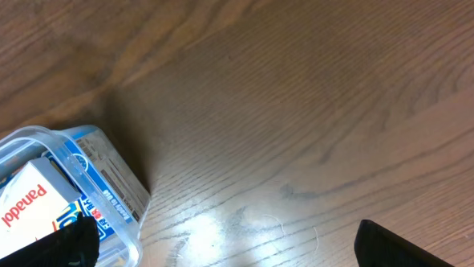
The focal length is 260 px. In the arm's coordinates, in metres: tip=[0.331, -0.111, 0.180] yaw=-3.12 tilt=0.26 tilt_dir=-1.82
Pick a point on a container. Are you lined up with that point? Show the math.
Container: pixel (78, 148)
Where the gripper would land: (214, 143)
Gap right in the image ≈ -0.108 m
Gap up in the image ≈ 0.011 m
Image right, in the arm's axes = (cos(yaw), sin(yaw)) = (cos(-3.12), sin(-3.12)) = (-1.000, -0.022)
Image up, in the arm's axes = (-sin(yaw), cos(yaw)) = (0.022, -1.000)
Move = gap right × image right + gap up × image up = -0.108 × (-1.000, -0.022) + 0.011 × (0.022, -1.000) = (0.108, -0.009) m
Goal = tip + move = (0.331, -0.111) + (0.108, -0.009) = (0.439, -0.120) m
Length of the move = √(0.108² + (-0.009)²) = 0.108 m
Lined up (within 0.02 m)? 0.108 ≥ 0.02, so no
